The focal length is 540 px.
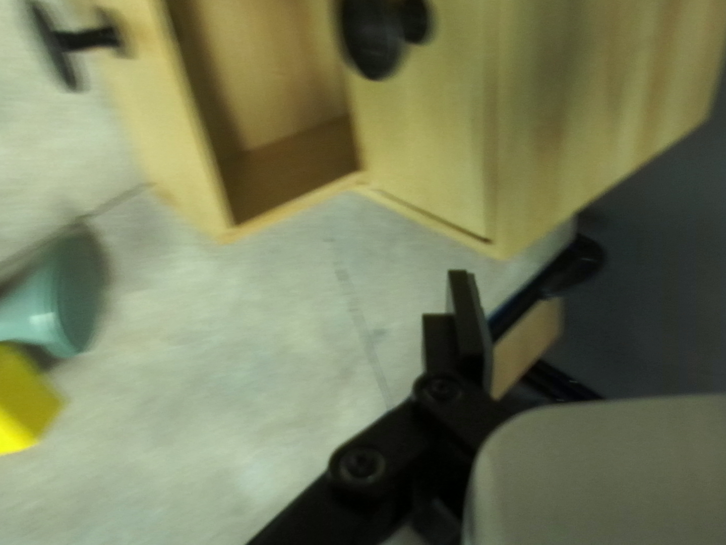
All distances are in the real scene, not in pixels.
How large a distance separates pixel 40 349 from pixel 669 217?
566 millimetres

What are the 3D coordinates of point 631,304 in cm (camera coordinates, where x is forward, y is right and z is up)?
(66.8, 34.6, -4.1)

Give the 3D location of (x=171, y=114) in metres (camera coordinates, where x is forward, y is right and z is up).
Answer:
(0.204, -0.070, 0.058)

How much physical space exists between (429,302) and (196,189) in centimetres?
29.3

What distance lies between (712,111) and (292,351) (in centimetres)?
42.0

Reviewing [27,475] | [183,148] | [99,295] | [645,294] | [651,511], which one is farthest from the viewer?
[645,294]

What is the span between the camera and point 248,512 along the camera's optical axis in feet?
1.427

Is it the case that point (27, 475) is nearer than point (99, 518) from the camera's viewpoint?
Yes

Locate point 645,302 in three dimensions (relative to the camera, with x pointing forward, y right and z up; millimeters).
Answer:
(650, 355, -37)

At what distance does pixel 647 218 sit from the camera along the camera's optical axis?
0.572 m

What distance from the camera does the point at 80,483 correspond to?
324 mm

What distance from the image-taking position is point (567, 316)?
0.764 metres

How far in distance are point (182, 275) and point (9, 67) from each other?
126mm

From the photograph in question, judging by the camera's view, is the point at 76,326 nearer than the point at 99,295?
Yes

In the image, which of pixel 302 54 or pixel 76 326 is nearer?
pixel 76 326

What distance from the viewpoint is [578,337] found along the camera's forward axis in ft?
2.558

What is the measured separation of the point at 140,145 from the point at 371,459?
212mm

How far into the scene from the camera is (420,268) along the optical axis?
0.451 meters

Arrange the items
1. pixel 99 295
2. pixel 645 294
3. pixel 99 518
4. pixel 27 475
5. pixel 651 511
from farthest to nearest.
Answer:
pixel 645 294, pixel 99 518, pixel 27 475, pixel 99 295, pixel 651 511

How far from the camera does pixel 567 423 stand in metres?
0.076

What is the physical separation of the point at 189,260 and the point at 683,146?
461 millimetres

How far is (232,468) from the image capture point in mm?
402

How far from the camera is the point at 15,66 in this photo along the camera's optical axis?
22.5 cm
